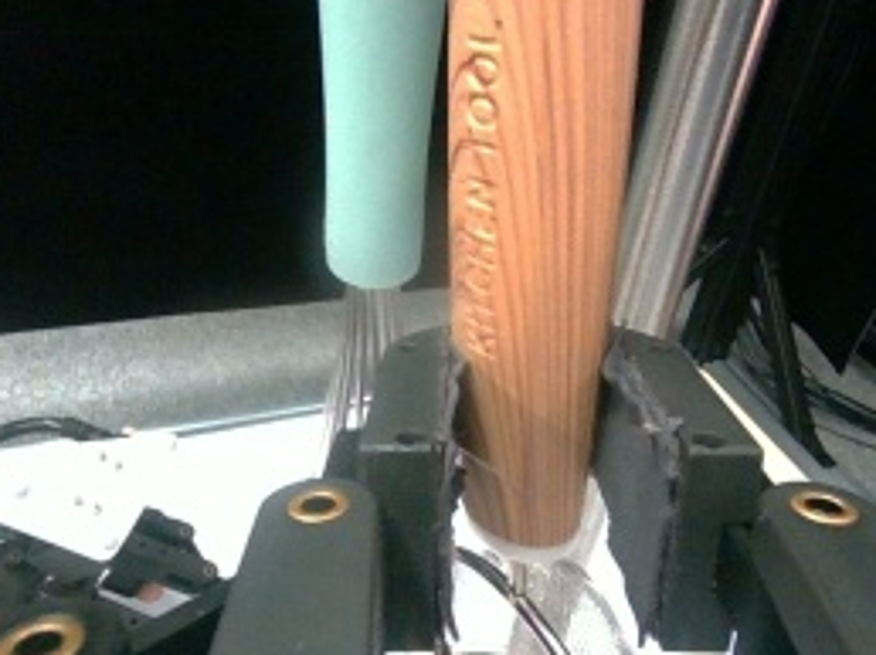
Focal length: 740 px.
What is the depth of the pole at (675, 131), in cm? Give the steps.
True span ≈ 1.5 cm
Edge pixels: (646, 122), (724, 146)
Span in the image = √((724 − 646)² + (146 − 122)²) = 82 px
Distance = focal length × true span / span in the image = 740 × 1.5 / 82 = 13.5 cm
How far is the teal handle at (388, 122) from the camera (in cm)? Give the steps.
True span ≈ 2.2 cm
Edge pixels: (324, 122), (432, 122)
Span in the image = 432 − 324 = 108 px
Distance = focal length × true span / span in the image = 740 × 2.2 / 108 = 15.1 cm
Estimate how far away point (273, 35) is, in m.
1.075
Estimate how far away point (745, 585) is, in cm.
7.1
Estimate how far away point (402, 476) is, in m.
0.075
